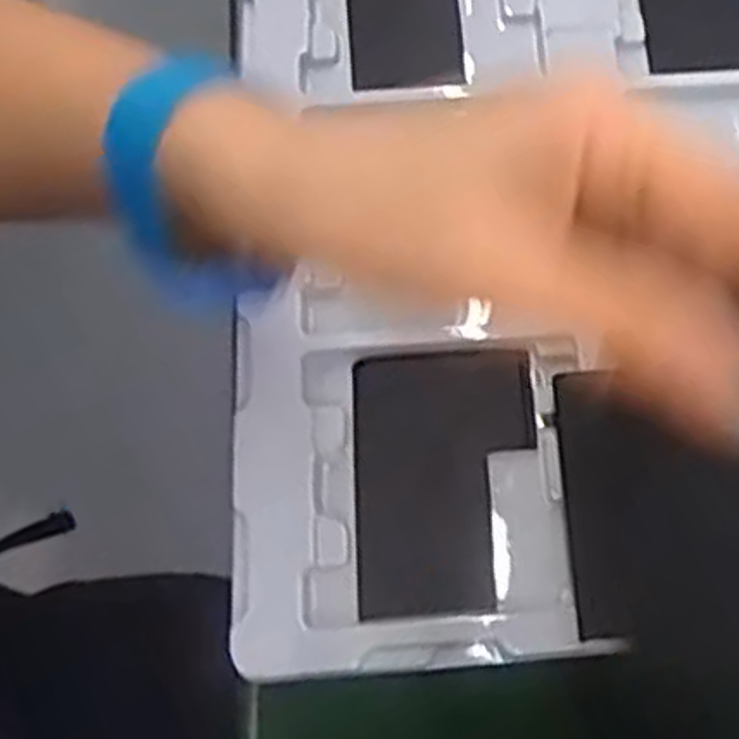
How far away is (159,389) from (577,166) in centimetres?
32.6

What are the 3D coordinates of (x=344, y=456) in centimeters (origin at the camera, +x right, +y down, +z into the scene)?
(-0.8, 3.0, 37.7)

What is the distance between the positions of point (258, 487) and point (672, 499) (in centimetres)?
14.5

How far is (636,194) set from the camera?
20.7 centimetres

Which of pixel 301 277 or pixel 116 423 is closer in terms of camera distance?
pixel 301 277

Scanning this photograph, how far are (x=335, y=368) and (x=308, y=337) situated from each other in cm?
1.5

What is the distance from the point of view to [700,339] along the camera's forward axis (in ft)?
0.672

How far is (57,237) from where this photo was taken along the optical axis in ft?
1.374

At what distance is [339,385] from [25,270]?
5.48 inches

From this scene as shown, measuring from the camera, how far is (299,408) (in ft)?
1.226

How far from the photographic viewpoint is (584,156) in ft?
0.675

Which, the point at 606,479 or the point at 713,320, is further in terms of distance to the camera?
the point at 606,479

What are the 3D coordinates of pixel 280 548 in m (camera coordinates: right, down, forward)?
(-0.029, 0.059, 0.366)

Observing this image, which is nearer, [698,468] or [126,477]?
[698,468]

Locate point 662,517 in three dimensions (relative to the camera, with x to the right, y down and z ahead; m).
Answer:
(0.104, 0.052, 0.363)

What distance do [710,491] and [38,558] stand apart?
0.333 m

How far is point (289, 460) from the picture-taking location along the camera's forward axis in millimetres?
371

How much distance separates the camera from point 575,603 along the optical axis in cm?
35.4

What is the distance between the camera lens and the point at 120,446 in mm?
510

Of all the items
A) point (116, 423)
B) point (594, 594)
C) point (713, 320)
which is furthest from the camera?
point (116, 423)

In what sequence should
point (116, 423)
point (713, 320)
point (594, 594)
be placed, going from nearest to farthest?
point (713, 320), point (594, 594), point (116, 423)

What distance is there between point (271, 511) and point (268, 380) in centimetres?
4.5

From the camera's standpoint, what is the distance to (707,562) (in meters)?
0.361
